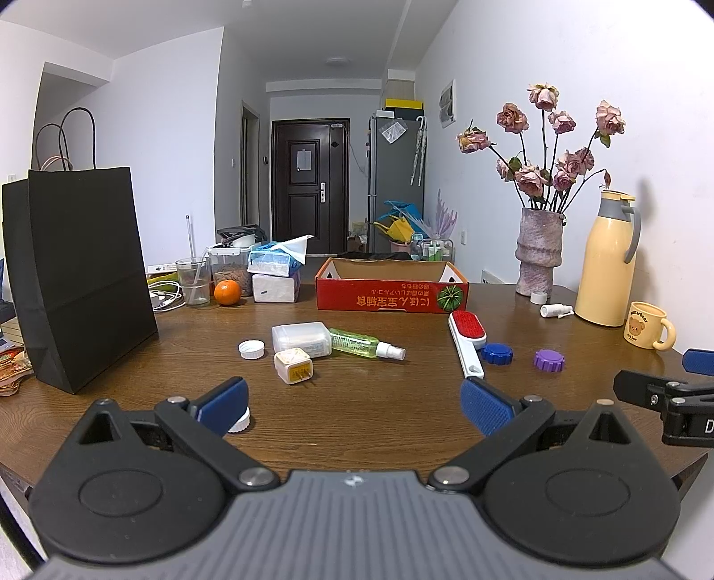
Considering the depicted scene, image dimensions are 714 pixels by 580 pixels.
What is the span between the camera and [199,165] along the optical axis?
2.601 metres

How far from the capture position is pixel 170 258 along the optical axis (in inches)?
111.13

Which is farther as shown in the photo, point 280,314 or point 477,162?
point 477,162

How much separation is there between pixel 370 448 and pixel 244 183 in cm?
401.6

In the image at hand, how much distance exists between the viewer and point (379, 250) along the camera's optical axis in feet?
11.112

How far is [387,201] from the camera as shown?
9.789ft

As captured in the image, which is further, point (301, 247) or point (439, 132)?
point (439, 132)

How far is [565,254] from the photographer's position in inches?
40.89

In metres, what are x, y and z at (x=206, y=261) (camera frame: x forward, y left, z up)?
(0.740, 0.357, 0.087)

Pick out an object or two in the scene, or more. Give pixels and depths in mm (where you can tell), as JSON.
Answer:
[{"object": "brown wooden table", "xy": [357, 402], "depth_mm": 405}, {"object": "tall black paper bag", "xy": [80, 277], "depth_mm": 376}, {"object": "clear green spray bottle", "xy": [366, 344]}, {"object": "white translucent rectangular plastic box", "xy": [301, 339], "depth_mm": 494}]

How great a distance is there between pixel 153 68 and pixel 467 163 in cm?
306.0

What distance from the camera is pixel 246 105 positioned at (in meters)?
3.311

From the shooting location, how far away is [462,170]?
209.7cm

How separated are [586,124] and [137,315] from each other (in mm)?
1346

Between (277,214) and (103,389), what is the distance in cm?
482.8

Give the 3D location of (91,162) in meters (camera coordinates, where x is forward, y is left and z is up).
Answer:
(2.437, 2.750, 1.410)

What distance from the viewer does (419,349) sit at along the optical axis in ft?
1.779

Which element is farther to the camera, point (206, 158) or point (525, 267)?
point (206, 158)
